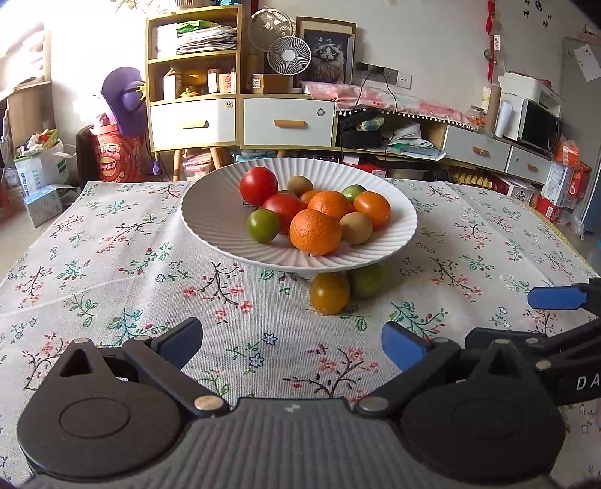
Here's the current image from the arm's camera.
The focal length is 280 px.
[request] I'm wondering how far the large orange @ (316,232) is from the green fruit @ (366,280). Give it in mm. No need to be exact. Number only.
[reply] 50
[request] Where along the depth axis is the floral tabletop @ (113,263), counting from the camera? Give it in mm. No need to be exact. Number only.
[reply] 215
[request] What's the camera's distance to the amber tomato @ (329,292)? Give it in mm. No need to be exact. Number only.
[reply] 181
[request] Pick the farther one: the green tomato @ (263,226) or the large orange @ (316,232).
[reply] green tomato
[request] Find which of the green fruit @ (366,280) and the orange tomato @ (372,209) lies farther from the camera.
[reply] orange tomato
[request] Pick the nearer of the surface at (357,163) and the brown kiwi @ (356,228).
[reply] brown kiwi @ (356,228)
